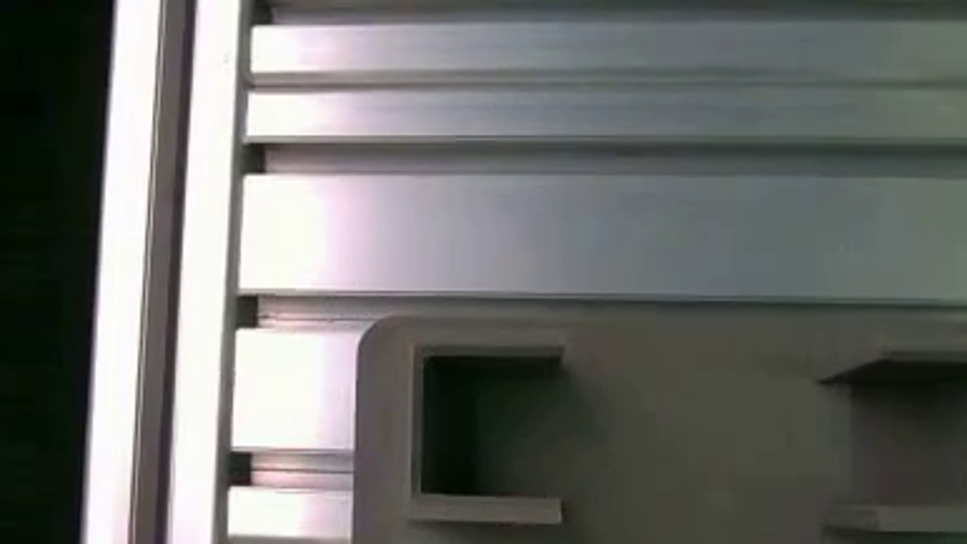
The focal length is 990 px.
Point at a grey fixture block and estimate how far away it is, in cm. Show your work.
Position in the image: (953, 414)
Opposite edges: (939, 339), (939, 532)
Apparent size = 532 - 339 = 193 px
Physical size: about 3.9 cm
Depth = focal length * physical size / apparent size = 990 * 3.9 / 193 = 20.0 cm
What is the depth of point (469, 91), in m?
0.248
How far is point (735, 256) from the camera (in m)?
0.237
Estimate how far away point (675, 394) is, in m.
0.231
